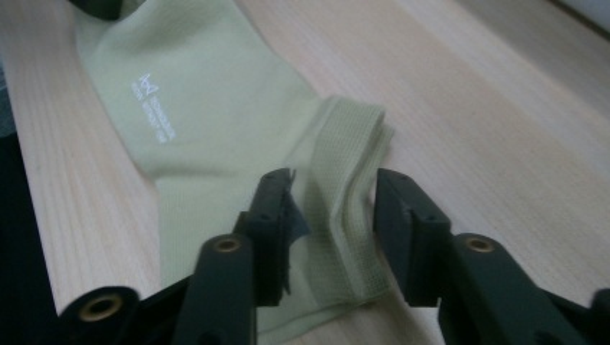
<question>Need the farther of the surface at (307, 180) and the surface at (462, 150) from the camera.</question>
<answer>The surface at (462, 150)</answer>
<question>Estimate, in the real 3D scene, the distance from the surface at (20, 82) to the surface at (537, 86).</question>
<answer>24.8 cm</answer>
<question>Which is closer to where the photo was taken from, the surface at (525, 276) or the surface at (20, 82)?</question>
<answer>The surface at (525, 276)</answer>
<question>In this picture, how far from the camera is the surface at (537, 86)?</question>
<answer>12.9 cm</answer>
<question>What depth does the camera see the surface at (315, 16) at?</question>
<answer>15.9 cm</answer>
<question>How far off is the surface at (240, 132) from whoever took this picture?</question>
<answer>13.7 cm</answer>
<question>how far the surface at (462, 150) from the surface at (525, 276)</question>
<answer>7.5 cm</answer>
